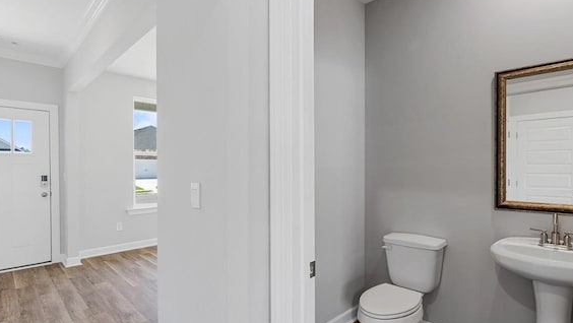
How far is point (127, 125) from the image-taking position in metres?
4.73

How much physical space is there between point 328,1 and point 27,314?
3477 mm

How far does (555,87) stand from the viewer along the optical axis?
5.83ft

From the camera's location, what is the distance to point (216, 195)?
3.92ft

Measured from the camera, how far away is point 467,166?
205 centimetres

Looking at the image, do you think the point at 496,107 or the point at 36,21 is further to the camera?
the point at 36,21

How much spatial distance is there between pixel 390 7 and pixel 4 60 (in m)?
4.24

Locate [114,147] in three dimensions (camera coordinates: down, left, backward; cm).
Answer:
(-19, 245, -459)

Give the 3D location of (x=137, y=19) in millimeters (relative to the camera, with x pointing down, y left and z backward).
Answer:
(-916, 962, -2107)

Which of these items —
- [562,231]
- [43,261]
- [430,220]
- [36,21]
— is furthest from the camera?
[43,261]

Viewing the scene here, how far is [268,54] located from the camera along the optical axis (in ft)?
3.41

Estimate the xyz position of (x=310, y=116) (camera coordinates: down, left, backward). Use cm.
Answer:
(-15, -8, -106)

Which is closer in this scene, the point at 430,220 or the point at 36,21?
the point at 430,220

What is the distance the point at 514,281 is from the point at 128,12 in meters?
3.02

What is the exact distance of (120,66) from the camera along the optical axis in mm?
4302

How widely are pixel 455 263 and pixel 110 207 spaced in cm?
437

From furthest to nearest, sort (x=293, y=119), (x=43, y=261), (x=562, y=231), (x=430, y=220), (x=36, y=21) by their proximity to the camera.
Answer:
(x=43, y=261), (x=36, y=21), (x=430, y=220), (x=562, y=231), (x=293, y=119)

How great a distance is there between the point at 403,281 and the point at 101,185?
4.12 meters

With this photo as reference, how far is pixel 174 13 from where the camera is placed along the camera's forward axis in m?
1.50

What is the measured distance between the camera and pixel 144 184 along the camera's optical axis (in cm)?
502

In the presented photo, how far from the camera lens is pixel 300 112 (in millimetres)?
1022

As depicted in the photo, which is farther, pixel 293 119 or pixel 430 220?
pixel 430 220

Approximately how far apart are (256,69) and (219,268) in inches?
28.7
